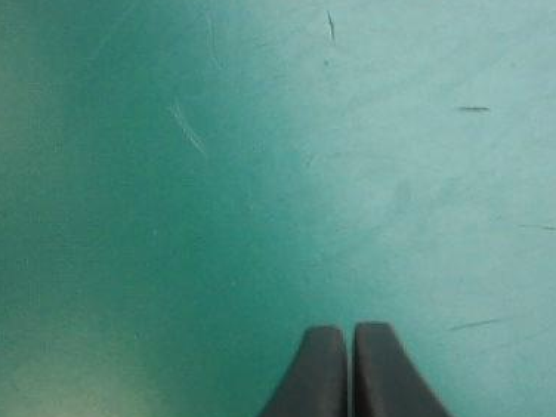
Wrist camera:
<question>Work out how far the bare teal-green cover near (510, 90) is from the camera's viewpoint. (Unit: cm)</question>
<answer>20.8</answer>
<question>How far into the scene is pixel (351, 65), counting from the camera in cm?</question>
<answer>21.6</answer>
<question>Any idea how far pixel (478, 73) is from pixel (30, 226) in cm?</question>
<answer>13.8</answer>
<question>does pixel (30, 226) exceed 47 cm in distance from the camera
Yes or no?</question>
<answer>No</answer>
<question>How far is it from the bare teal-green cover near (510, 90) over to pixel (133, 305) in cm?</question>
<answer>12.5</answer>
